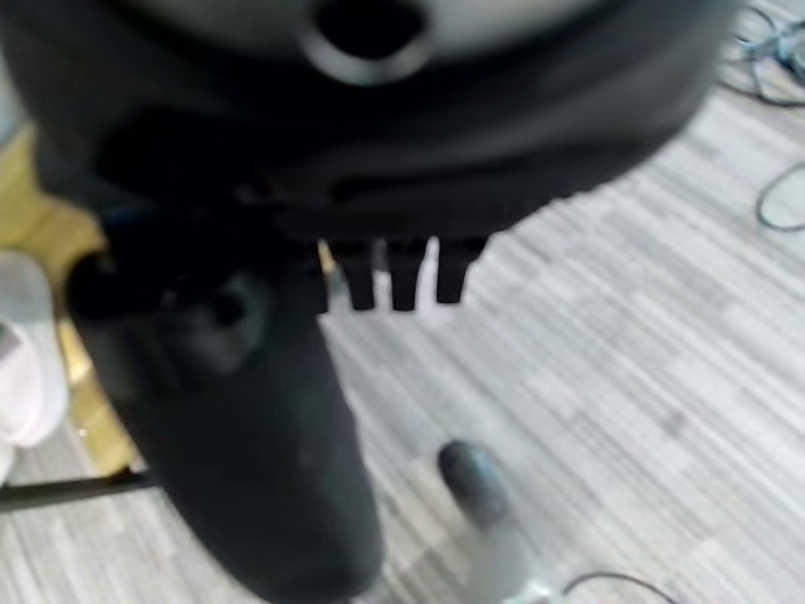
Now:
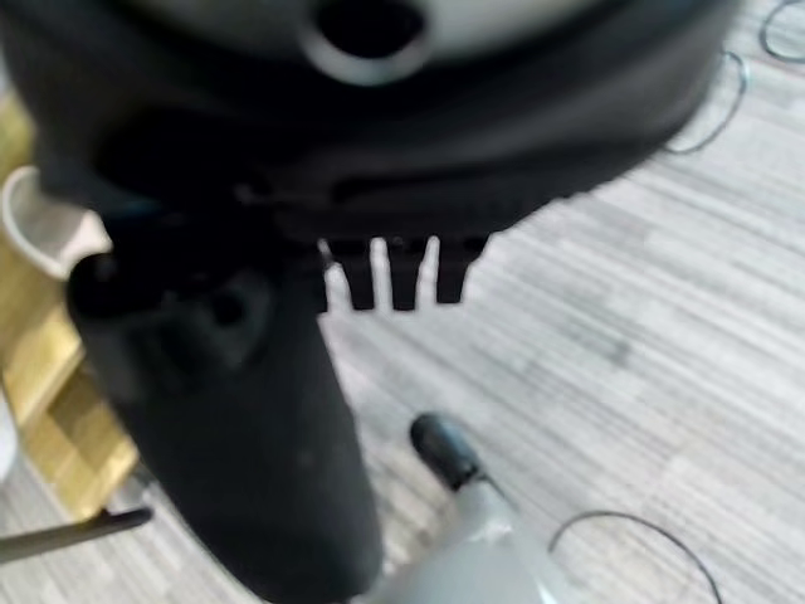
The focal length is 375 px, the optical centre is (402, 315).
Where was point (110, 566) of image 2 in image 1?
[119, 516]
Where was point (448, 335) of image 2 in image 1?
[496, 364]
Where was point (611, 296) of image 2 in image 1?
[677, 361]
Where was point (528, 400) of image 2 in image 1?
[568, 449]
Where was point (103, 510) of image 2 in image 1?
[127, 466]
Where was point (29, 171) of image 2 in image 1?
hidden
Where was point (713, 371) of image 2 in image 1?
[766, 461]
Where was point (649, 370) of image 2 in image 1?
[701, 446]
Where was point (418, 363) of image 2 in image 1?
[460, 385]
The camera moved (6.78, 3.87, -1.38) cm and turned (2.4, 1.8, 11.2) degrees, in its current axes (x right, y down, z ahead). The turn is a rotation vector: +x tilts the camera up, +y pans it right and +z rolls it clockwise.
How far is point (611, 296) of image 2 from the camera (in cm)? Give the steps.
Match in image 1: (677, 361)
Lens distortion: small
With the camera's turn undone = (677, 361) rotated by (-2.4, -1.8, -11.2) degrees = (665, 323)
Shift in x = 665 − 611 = 54 px
Pixels from centre = 665 − 402 = 263 px
Depth = (focal length × move right − pixels from centre × move ahead) / shift = (375 × 6.78 − 263 × (-1.38)) / 54 = (2542.5 − (-362.94)) / 54 = 2905.44 / 54 = 53.8 cm
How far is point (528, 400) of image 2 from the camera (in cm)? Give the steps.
Match in image 1: (568, 449)
Lens distortion: small
With the camera's turn undone = (568, 449) rotated by (-2.4, -1.8, -11.2) degrees = (581, 431)
Shift in x = 581 − 528 = 53 px
Pixels from centre = 581 − 402 = 179 px
Depth = (focal length × move right − pixels from centre × move ahead) / shift = (375 × 6.78 − 179 × (-1.38)) / 53 = (2542.5 − (-247.02)) / 53 = 2789.52 / 53 = 52.6 cm
